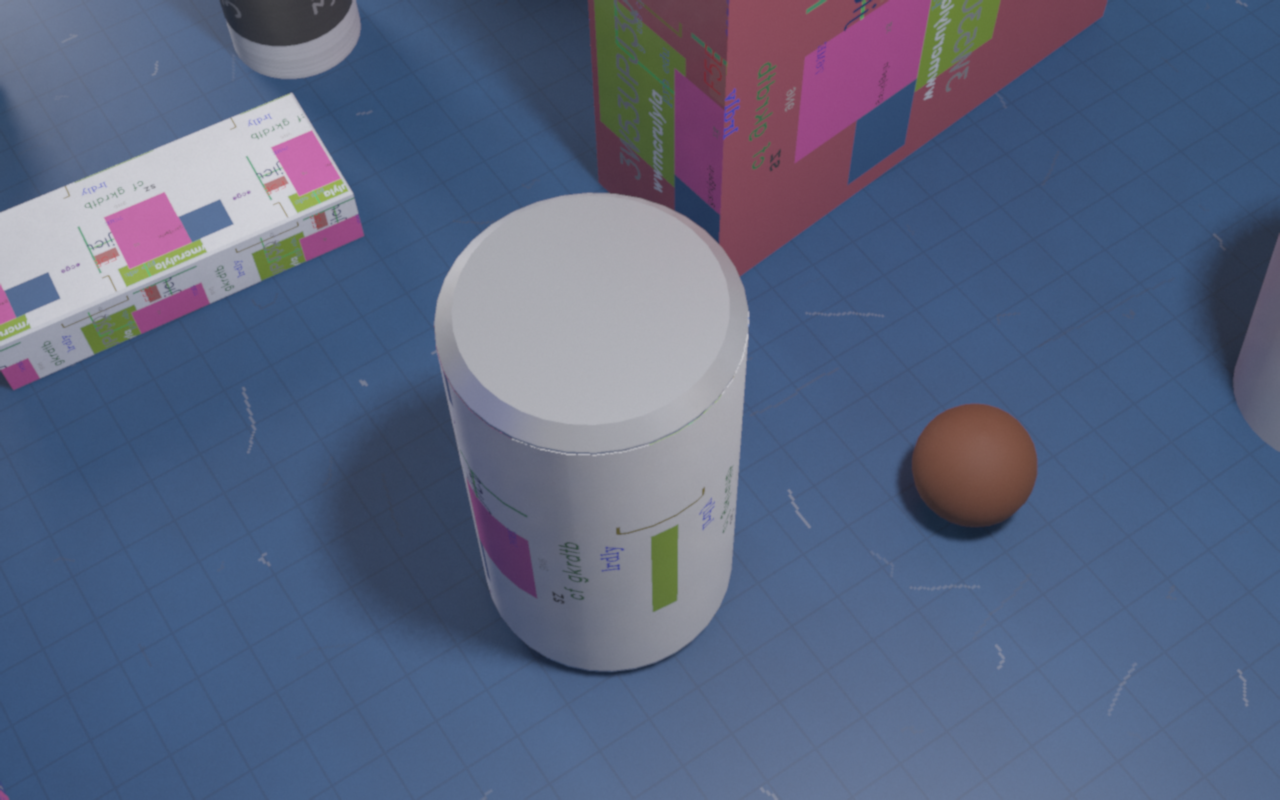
Camera-to-spot at (987, 666) range? Tell me briefly. Close to 0.432 m.
Of the can located at (598, 422) and the ball located at (974, 465), which has the smaller depth? Tell me briefly. Should be the can.
Estimate how far from the lens the spot at (670, 165) is. Tell me briefly. I'd say 0.470 m.
If you measured straight from the can located at (598, 422) to the ball located at (974, 465) with a ruler, what would you get? Tell me briefly. Roughly 0.137 m.
